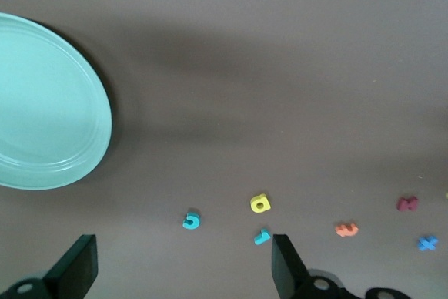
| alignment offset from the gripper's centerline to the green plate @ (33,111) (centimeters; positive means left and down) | [18, -7] |
